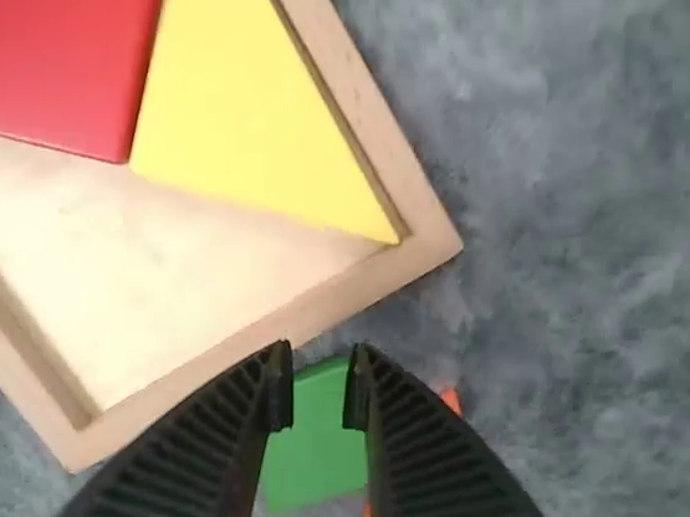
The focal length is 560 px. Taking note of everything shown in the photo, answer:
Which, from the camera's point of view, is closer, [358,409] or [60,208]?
[358,409]

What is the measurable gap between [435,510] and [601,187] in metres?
0.10

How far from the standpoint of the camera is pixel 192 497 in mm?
82

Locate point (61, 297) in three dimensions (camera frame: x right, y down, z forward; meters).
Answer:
(-0.075, 0.010, 0.147)

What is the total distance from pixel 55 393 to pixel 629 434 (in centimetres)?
16.1

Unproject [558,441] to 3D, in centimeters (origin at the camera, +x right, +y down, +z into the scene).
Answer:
(6.2, 5.3, 16.2)

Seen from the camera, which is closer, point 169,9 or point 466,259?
point 169,9

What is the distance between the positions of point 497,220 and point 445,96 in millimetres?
35

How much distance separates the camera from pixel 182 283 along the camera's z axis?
148mm

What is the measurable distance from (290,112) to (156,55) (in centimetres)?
3.4

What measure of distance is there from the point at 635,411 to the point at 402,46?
0.12 metres

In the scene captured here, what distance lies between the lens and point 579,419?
0.16 meters

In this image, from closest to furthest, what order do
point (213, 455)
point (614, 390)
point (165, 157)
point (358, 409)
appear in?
point (213, 455) → point (358, 409) → point (165, 157) → point (614, 390)

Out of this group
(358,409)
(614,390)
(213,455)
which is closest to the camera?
(213,455)

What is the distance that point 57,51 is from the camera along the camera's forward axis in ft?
0.43

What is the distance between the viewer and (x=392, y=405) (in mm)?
106

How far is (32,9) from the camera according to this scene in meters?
0.13

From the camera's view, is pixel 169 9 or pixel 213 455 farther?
pixel 169 9

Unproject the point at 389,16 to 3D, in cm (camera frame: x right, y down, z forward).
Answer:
(1.1, -6.0, 14.1)

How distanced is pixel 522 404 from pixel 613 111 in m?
0.08

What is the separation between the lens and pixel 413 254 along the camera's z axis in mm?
143

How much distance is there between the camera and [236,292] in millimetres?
150

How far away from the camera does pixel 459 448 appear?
0.09 metres
